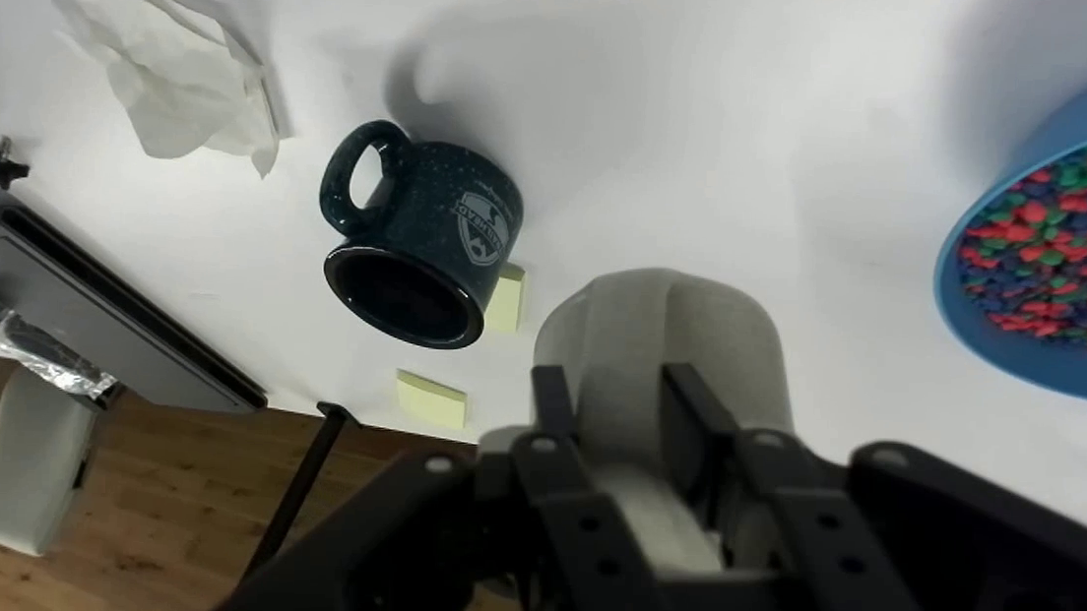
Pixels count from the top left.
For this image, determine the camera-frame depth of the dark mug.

15.8 inches.

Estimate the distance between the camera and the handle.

It's 16.5 inches away.

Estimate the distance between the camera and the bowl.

Estimated at 13.3 inches.

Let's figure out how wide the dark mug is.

Probably around 4.5 inches.

